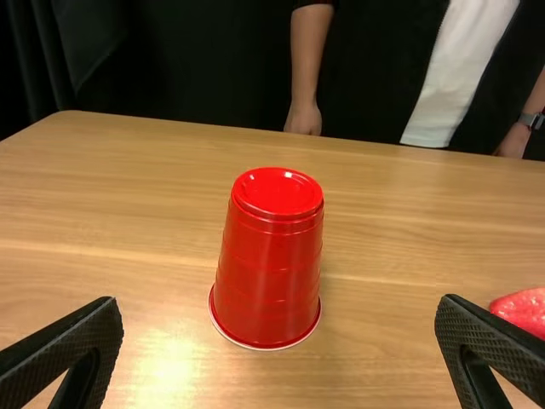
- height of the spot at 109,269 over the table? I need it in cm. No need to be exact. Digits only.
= 0
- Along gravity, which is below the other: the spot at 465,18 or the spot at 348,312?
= spot at 348,312
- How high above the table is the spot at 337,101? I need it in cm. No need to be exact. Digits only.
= 5
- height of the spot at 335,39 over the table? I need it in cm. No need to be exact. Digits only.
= 15
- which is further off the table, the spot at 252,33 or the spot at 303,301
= spot at 252,33
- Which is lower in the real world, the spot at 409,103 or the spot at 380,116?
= spot at 380,116
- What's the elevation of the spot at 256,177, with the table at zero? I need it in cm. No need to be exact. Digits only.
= 11
